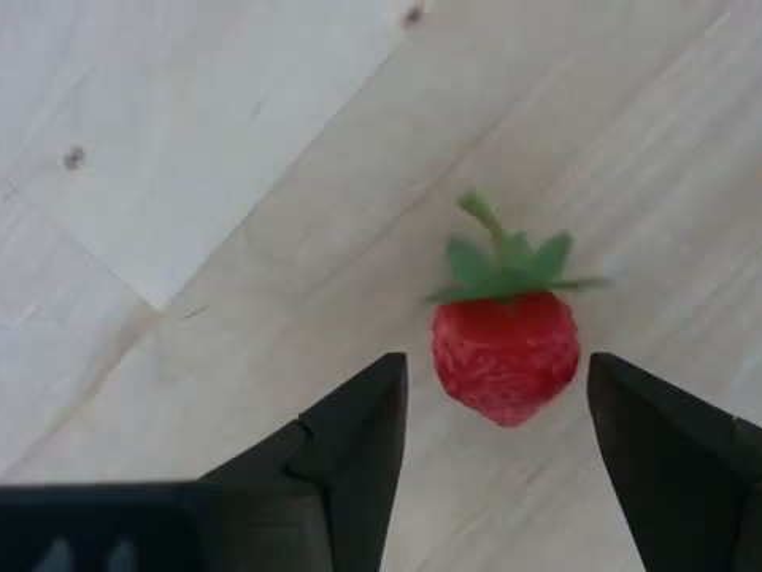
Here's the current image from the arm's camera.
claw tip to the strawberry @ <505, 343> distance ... 1.2 cm
